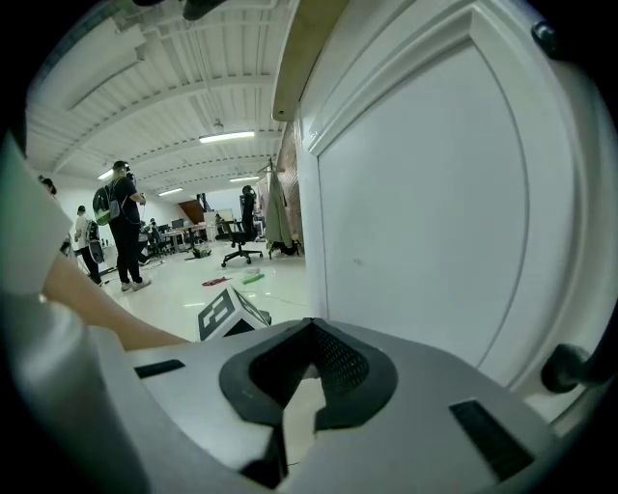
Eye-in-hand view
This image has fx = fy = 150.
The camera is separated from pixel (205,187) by 14.7 ft.
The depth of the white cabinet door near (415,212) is 0.2 ft.
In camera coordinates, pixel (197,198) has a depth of 15.6 ft.
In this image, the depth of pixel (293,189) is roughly 8.2 ft.
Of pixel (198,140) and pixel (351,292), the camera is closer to pixel (351,292).
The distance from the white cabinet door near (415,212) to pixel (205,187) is 20.8 ft.
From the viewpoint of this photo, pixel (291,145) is 7.2 ft away.
